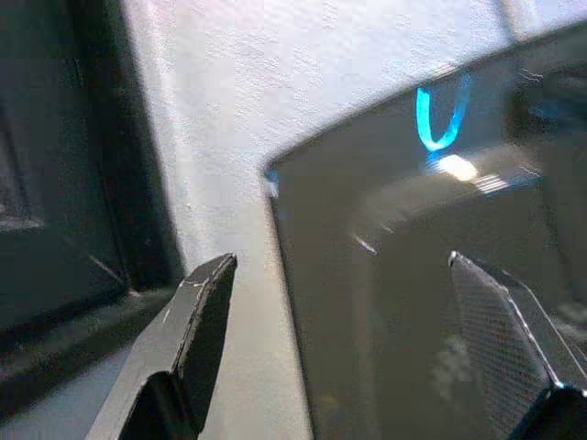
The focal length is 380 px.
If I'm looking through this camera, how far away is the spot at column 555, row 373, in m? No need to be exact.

0.07 m

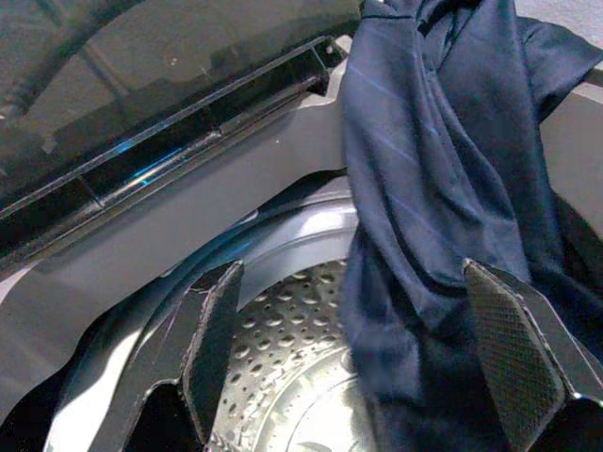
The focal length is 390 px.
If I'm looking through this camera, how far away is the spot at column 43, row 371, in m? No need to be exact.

0.25 m

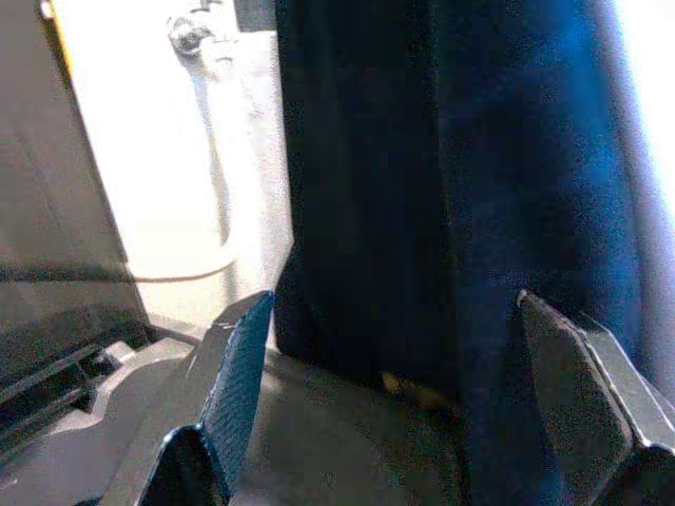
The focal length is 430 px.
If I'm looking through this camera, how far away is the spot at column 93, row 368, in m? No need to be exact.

0.31 m

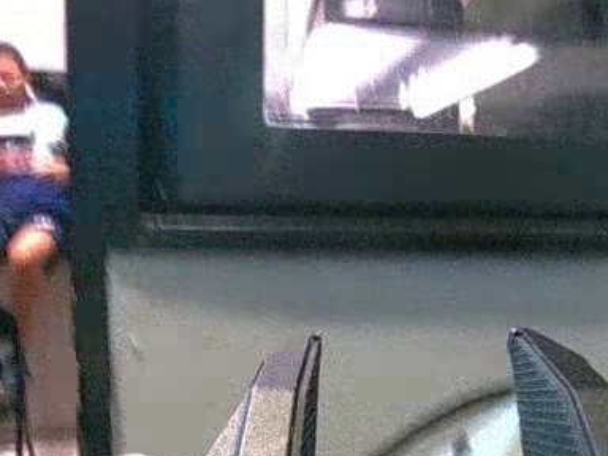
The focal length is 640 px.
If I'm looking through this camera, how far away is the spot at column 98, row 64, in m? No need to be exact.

0.52 m

